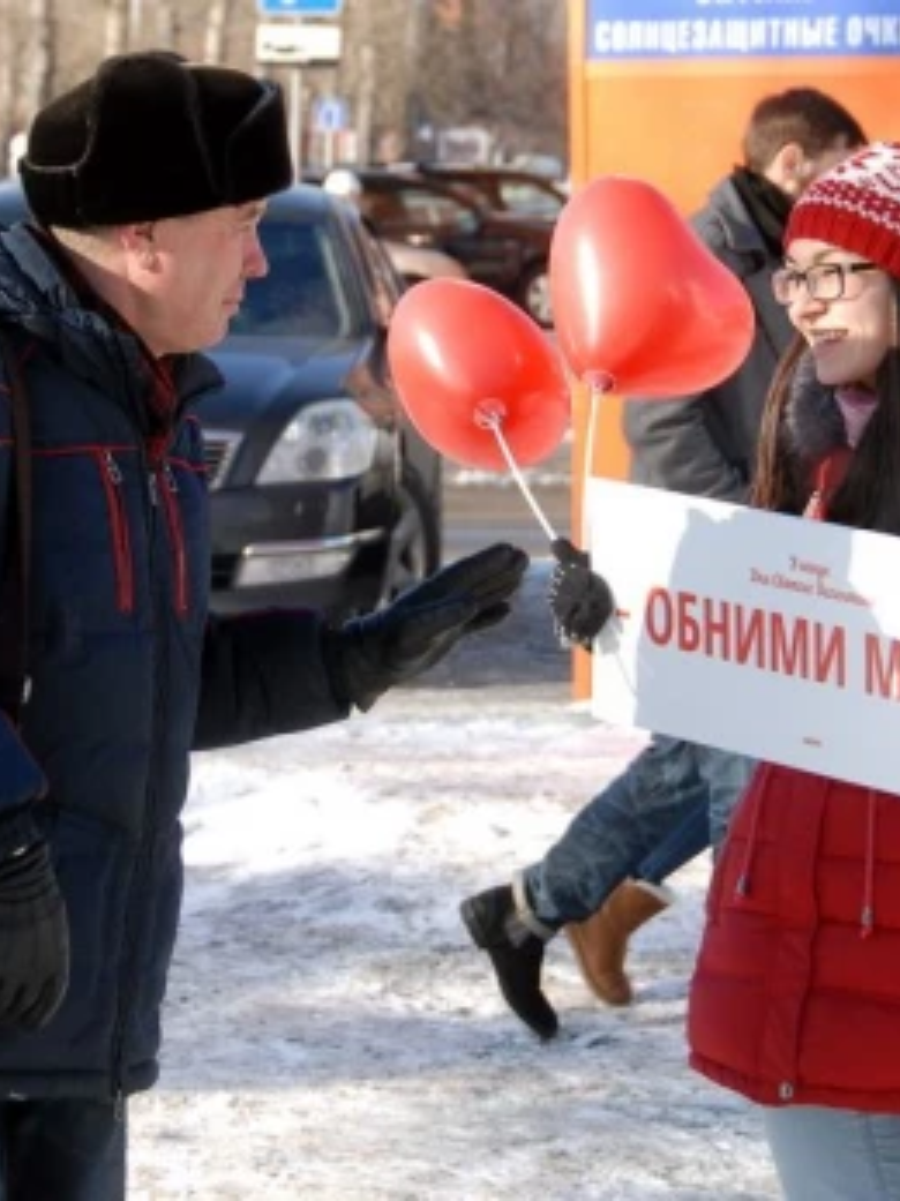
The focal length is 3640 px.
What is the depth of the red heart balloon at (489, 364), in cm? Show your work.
Edge pixels: (478, 283), (478, 470)
Physical size ≈ 24.1 cm
Apparent size = 470 - 283 = 187 px
Distance = focal length × physical size / apparent size = 3640 × 24.1 / 187 = 469.1 cm
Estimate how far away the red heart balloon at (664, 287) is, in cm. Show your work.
Edge pixels: (641, 180), (641, 399)
Physical size ≈ 28.7 cm
Apparent size = 399 - 180 = 219 px
Distance = focal length × physical size / apparent size = 3640 × 28.7 / 219 = 477.0 cm
